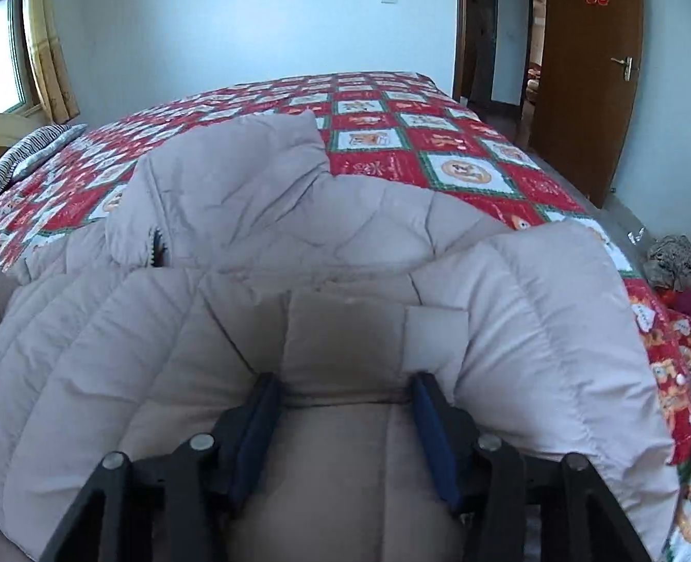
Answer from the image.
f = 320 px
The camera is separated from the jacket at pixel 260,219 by 193 mm.
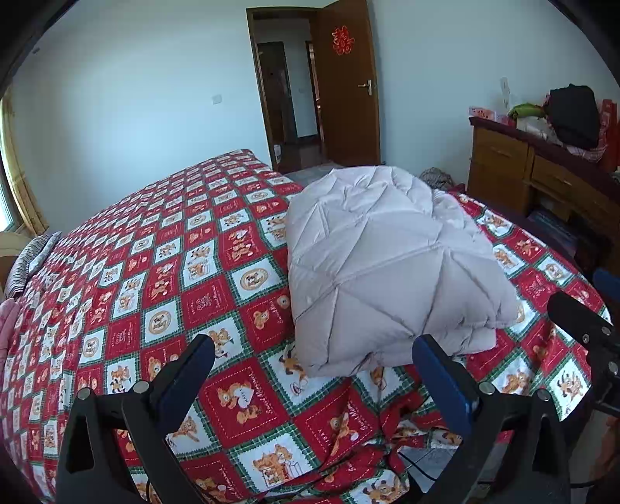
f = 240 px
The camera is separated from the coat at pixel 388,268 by 200 mm.
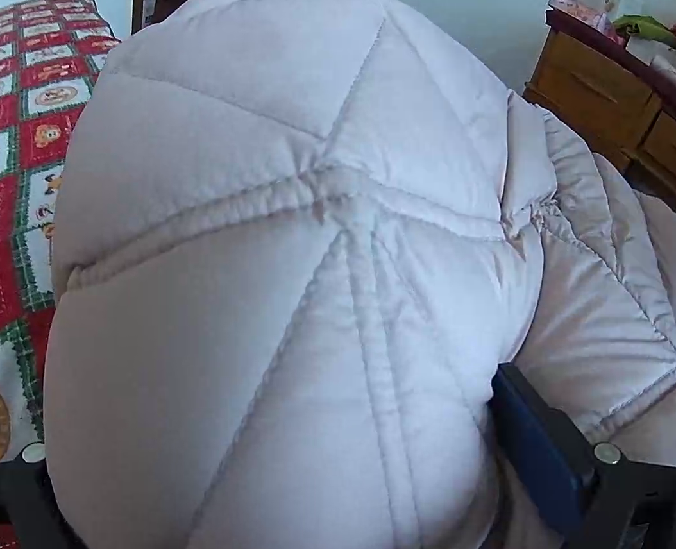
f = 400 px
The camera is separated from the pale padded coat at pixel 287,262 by 67 mm.
